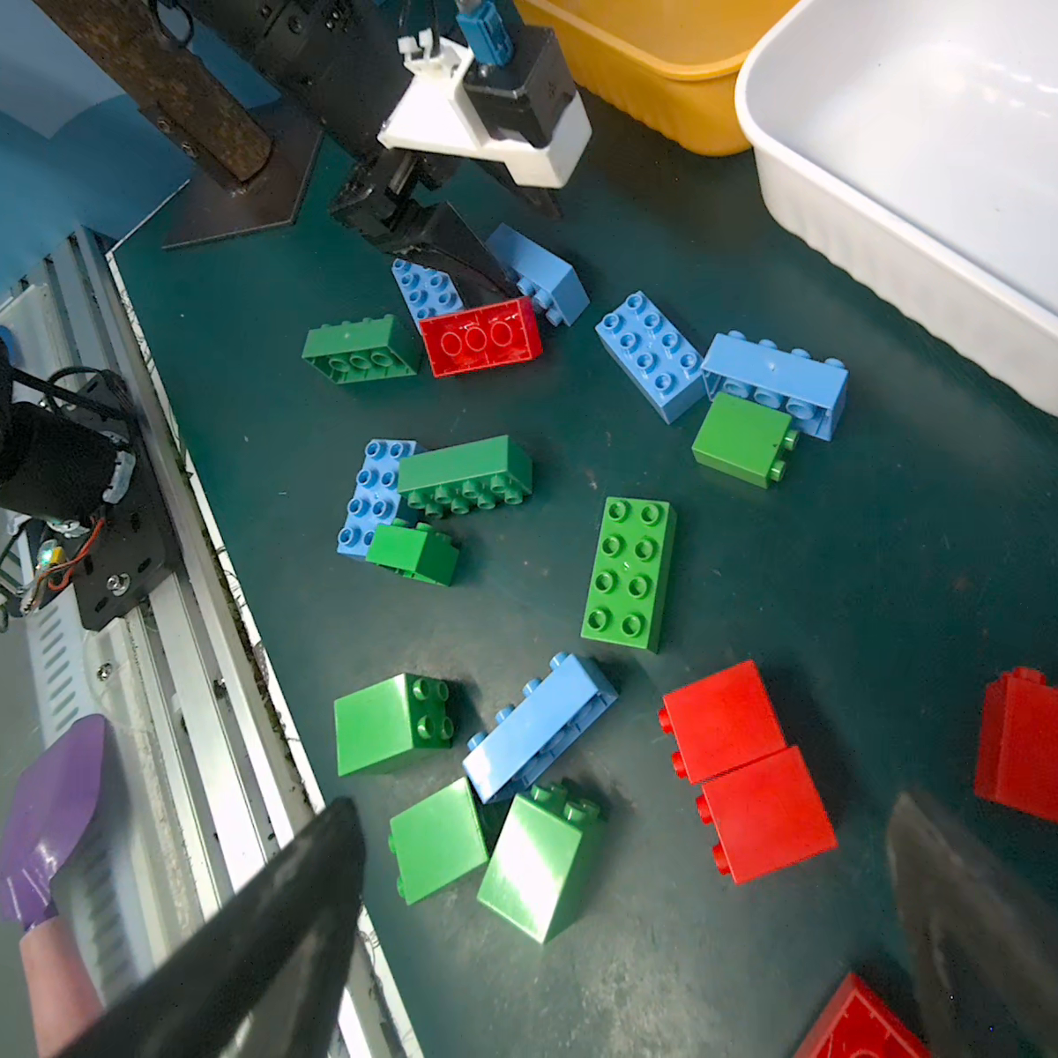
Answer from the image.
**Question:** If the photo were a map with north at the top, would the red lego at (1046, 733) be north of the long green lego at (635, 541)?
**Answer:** No

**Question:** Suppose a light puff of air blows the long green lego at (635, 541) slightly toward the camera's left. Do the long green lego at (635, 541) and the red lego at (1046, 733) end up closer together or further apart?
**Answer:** Further apart

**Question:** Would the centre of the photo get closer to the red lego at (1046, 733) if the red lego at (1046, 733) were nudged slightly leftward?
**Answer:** Yes

